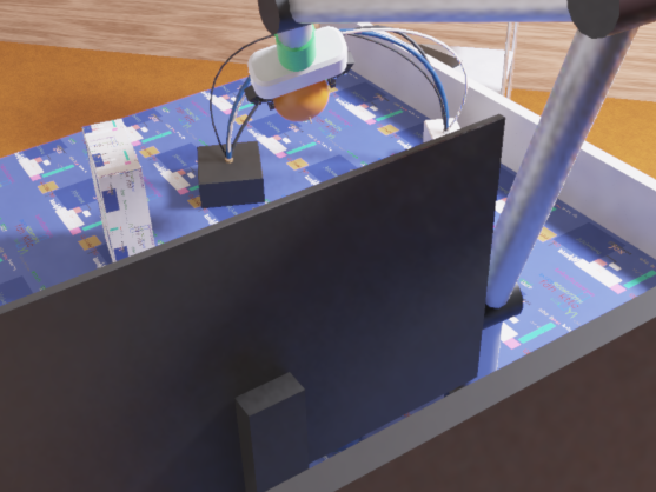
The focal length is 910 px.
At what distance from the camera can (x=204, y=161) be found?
59.25 inches

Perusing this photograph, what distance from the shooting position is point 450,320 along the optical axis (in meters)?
0.896

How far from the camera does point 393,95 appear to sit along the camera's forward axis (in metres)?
1.770

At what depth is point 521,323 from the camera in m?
1.255

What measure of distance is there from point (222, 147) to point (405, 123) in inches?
14.83

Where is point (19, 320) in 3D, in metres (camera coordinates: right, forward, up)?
(-0.210, 0.610, -0.051)

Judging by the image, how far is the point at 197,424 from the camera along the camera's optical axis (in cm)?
76.7

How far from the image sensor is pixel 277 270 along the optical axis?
2.383 ft

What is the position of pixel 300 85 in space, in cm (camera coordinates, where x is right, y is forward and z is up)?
(-3.6, 121.1, 21.3)

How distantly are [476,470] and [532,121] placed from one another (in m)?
0.992

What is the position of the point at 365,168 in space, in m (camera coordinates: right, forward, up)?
(0.030, 0.728, 0.061)

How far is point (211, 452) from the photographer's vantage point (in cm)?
79.6

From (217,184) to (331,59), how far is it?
14.23 inches

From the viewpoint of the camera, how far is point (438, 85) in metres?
1.495

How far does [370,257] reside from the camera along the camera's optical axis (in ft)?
2.565

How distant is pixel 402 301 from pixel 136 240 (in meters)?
0.557
